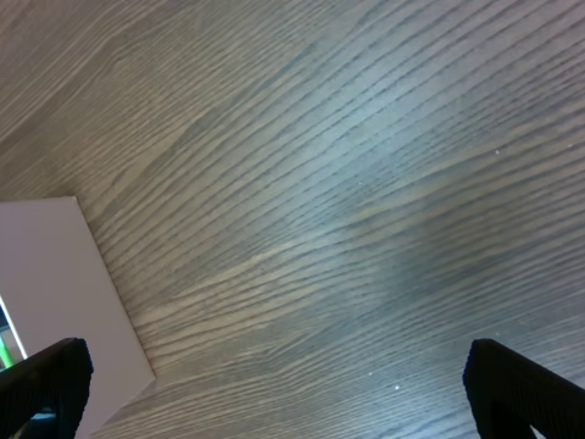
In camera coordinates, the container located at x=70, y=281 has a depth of 31 cm.
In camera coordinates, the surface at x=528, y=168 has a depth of 26 cm.
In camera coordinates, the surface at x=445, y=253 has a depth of 28 cm.
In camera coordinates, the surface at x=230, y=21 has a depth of 30 cm.
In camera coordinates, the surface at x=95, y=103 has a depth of 34 cm.
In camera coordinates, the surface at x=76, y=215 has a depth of 35 cm.
